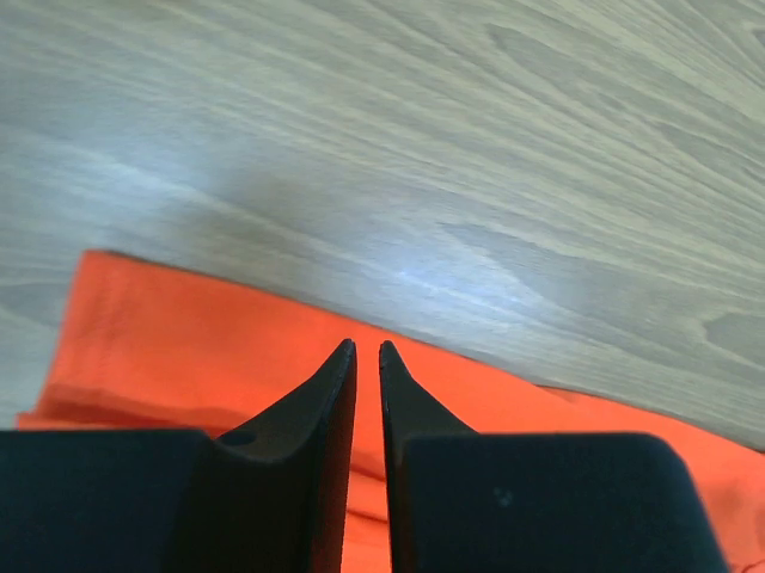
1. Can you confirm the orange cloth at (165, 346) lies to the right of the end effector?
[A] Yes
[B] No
[B] No
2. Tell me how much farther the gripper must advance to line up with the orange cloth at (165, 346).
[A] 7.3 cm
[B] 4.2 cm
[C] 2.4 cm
[C] 2.4 cm
